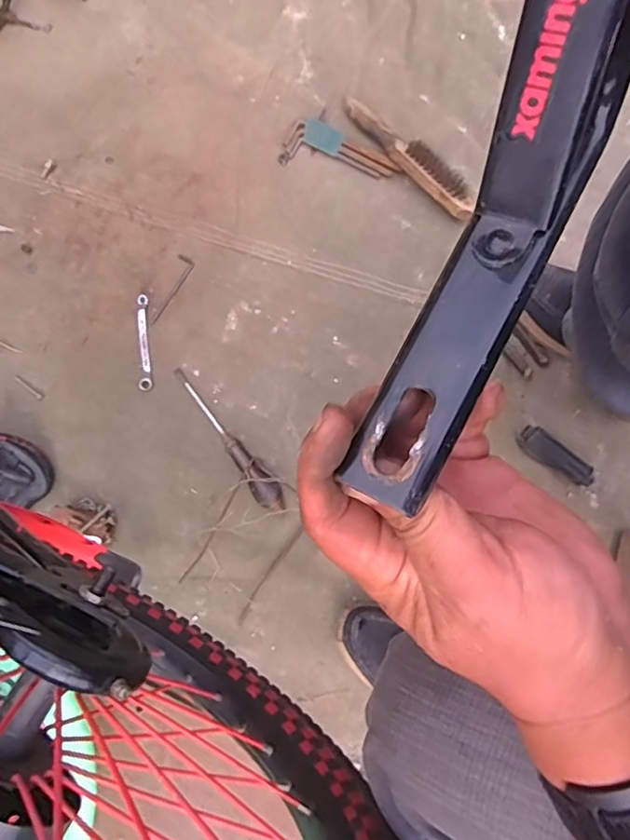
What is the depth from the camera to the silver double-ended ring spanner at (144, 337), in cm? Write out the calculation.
Edges: (142, 293), (146, 392)
True span parallel to the image plane ≈ 14.0 cm
Span in the image = sqrt((146 - 142)^2 + (392 - 293)^2) = 99 px
Focal length ≈ 580 px
Depth = focal length * true span / span in the image = 580 * 14.0 / 99 = 82.0 cm
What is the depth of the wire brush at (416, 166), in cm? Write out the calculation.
Edges: (347, 98), (473, 212)
True span parallel to the image plane ≈ 24.9 cm
Span in the image = sqrt((473 - 347)^2 + (212 - 98)^2) = 170 px
Depth = focal length * true span / span in the image = 580 * 24.9 / 170 = 85.0 cm
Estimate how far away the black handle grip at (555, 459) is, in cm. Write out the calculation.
Edges: (520, 432), (593, 481)
True span parallel to the image plane ≈ 11.4 cm
Span in the image = sqrt((593 - 520)^2 + (481 - 432)^2) = 88 px
Depth = focal length * true span / span in the image = 580 * 11.4 / 88 = 75.1 cm
